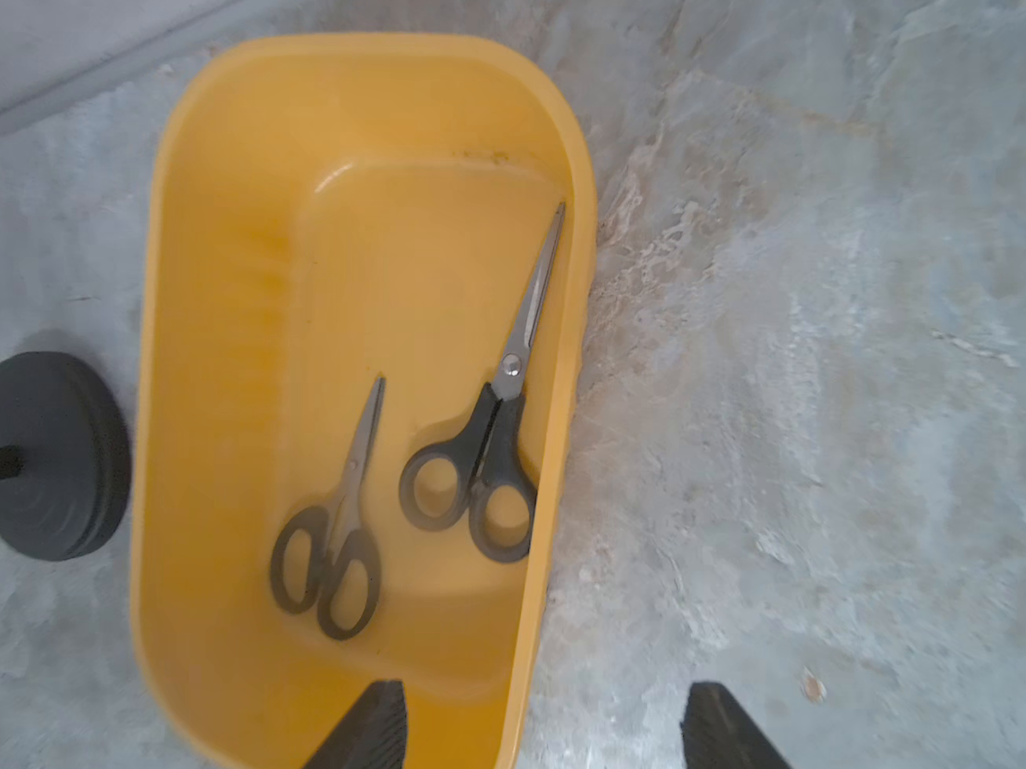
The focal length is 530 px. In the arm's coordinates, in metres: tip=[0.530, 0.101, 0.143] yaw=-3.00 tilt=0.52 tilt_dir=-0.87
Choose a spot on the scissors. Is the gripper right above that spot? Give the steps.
Scissors: at (479, 452)
Going straight down, the gripper lands at: (638, 526)
Gap right in the picture ~ -0.068 m
Gap up in the picture ~ 0.027 m
Picture right, in the arm's axes = (cos(yaw), sin(yaw)) = (cos(-3.00), sin(-3.00)) = (-0.990, -0.141)
Picture up, in the arm's axes = (-sin(yaw), cos(yaw)) = (0.141, -0.990)
Move = gap right * picture right + gap up * picture up = -0.068 * (-0.990, -0.141) + 0.027 * (0.141, -0.990) = (0.071, -0.017) m
Goal = tip + move = (0.530, 0.101) + (0.071, -0.017) = (0.601, 0.084) m
Length of the move = sqrt(0.071**2 + (-0.017)**2) = 0.073 m
Lined up (within 0.02 m)? 0.073 >= 0.02, so no
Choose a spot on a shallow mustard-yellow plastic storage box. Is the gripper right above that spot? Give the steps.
Shallow mustard-yellow plastic storage box: at (369, 165)
Going straight down, the gripper lands at: (638, 526)
Gap right in the picture ~ -0.122 m
Gap up in the picture ~ 0.148 m
Picture right, in the arm's axes = (cos(yaw), sin(yaw)) = (cos(-3.00), sin(-3.00)) = (-0.990, -0.141)
Picture up, in the arm's axes = (-sin(yaw), cos(yaw)) = (0.141, -0.990)
Move = gap right * picture right + gap up * picture up = -0.122 * (-0.990, -0.141) + 0.148 * (0.141, -0.990) = (0.142, -0.129) m
Goal = tip + move = (0.530, 0.101) + (0.142, -0.129) = (0.672, -0.028) m
Length of the move = sqrt(0.142**2 + (-0.129)**2) = 0.192 m
Lined up (within 0.02 m)? 0.192 >= 0.02, so no
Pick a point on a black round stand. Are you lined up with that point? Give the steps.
Black round stand: at (45, 466)
Going straight down, the gripper lands at: (638, 526)
Gap right in the picture ~ -0.325 m
Gap up in the picture ~ 0.012 m
Picture right, in the arm's axes = (cos(yaw), sin(yaw)) = (cos(-3.00), sin(-3.00)) = (-0.990, -0.141)
Picture up, in the arm's axes = (-sin(yaw), cos(yaw)) = (0.141, -0.990)
Move = gap right * picture right + gap up * picture up = -0.325 * (-0.990, -0.141) + 0.012 * (0.141, -0.990) = (0.323, 0.034) m
Goal = tip + move = (0.530, 0.101) + (0.323, 0.034) = (0.853, 0.135) m
Length of the move = sqrt(0.323**2 + 0.034**2) = 0.325 m
Lined up (within 0.02 m)? 0.325 >= 0.02, so no
